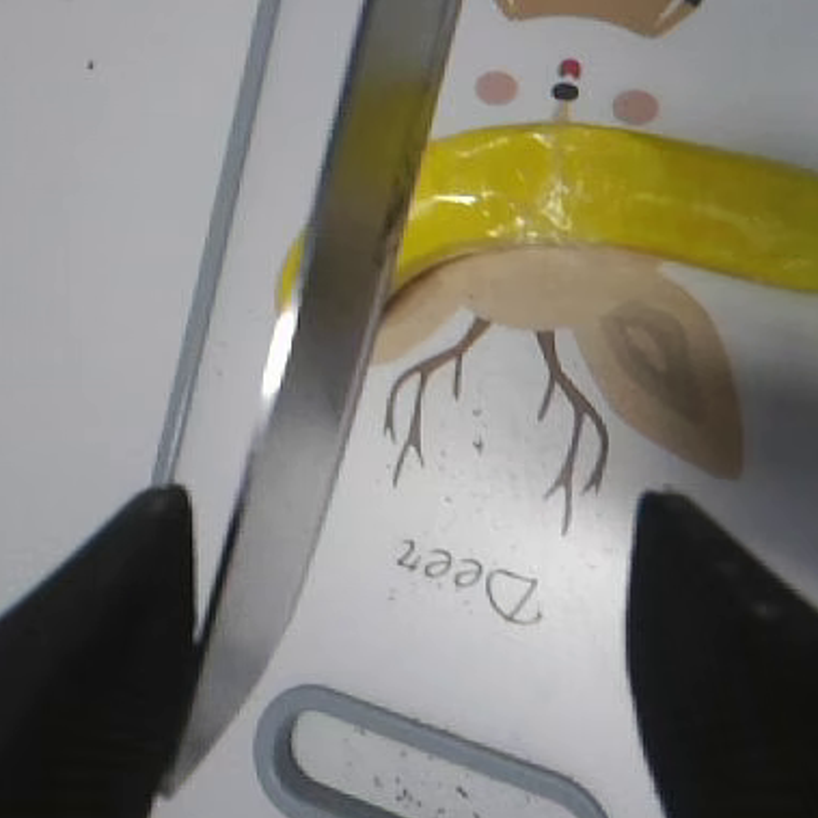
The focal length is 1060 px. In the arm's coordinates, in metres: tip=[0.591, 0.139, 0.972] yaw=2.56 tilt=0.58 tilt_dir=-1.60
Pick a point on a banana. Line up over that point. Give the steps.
Banana: at (754, 216)
Spot straight below the gripper: (620, 492)
Gap right in the image ≈ 0.037 m
Gap up in the image ≈ 0.072 m
Image right, in the arm's axes = (cos(yaw), sin(yaw)) = (cos(2.56), sin(2.56)) = (-0.836, 0.549)
Image up, in the arm's axes = (-sin(yaw), cos(yaw)) = (-0.549, -0.836)
Move = gap right * image right + gap up * image up = 0.037 * (-0.836, 0.549) + 0.072 * (-0.549, -0.836) = (-0.070, -0.040) m
Goal = tip + move = (0.591, 0.139) + (-0.070, -0.040) = (0.521, 0.099) m
Distance to move = sqrt((-0.070)^2 + (-0.040)^2) = 0.081 m
Lined up before moving (within 0.02 m)? 0.081 >= 0.02, so no
